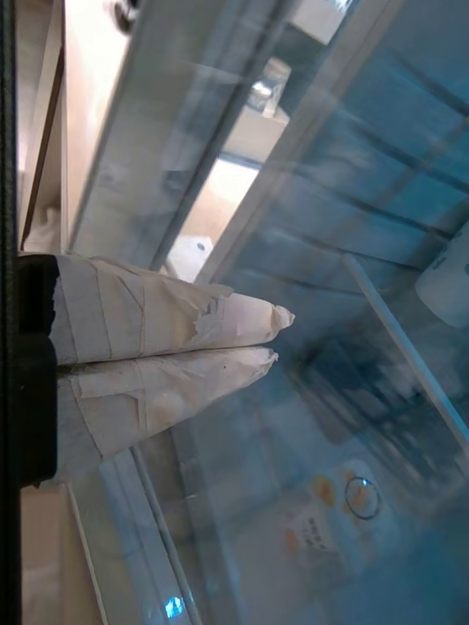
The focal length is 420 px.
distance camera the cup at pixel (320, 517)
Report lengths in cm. The cup at pixel (320, 517) sits about 29.7 cm away.
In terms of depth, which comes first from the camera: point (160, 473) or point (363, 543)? Going with point (363, 543).
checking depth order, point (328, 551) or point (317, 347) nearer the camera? That would be point (328, 551).
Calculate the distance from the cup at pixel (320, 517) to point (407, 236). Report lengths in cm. Estimated: 22.9 cm.
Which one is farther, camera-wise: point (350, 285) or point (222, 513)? My answer is point (350, 285).
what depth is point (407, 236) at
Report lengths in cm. Maybe 35.0 cm.
